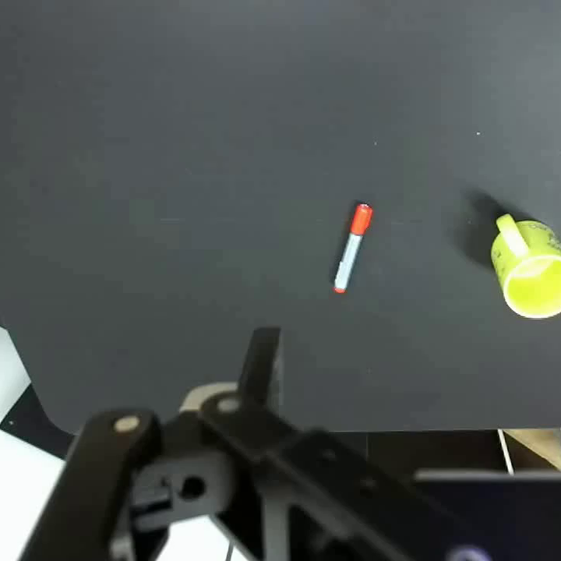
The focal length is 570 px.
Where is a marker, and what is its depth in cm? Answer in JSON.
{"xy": [361, 216], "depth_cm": 72.5}
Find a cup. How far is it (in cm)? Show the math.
Position in the image: (531, 258)
Opposite edges: (521, 221), (551, 315)
Apparent size = sqrt((551 - 521)^2 + (315 - 221)^2) = 99 px
Real size ≈ 12.0 cm
Distance = focal length * real size / apparent size = 570 * 12.0 / 99 = 69.1 cm
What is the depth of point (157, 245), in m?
0.784
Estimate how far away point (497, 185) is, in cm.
70.7
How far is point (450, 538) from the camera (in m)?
0.073
